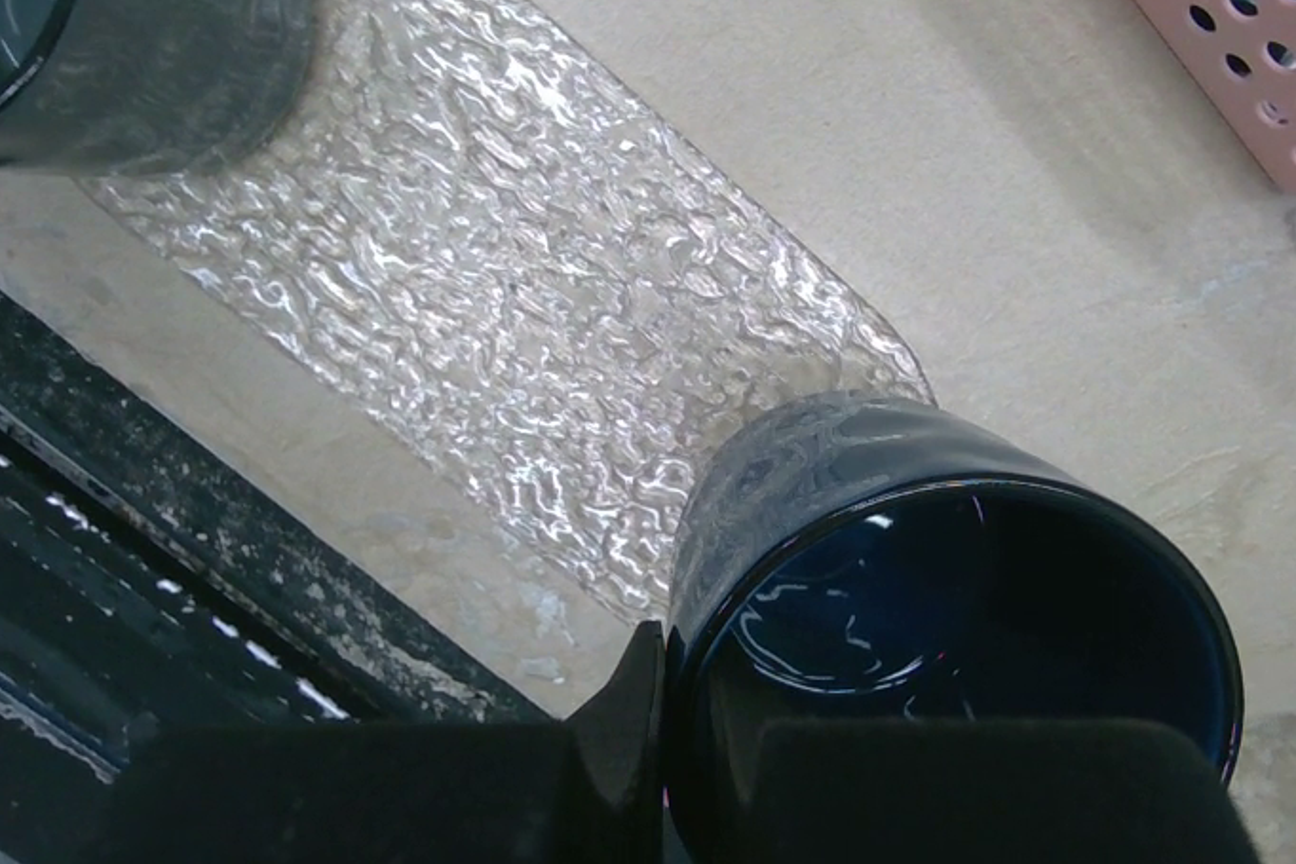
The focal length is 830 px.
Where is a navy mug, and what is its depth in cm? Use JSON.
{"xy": [914, 582], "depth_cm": 19.7}
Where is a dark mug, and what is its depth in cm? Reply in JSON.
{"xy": [92, 69], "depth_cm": 14.0}
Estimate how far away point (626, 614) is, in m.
0.25
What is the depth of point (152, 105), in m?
0.16
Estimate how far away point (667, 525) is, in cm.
24.6
